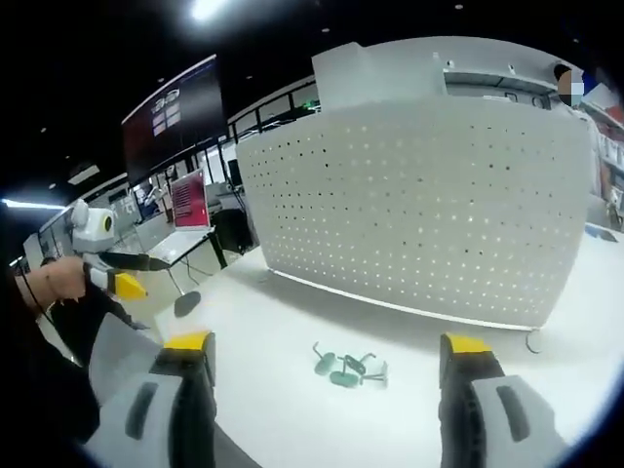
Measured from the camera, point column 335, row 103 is 2435 millimetres away.
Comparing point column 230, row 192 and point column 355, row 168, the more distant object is point column 230, row 192.
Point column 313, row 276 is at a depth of 492 millimetres.
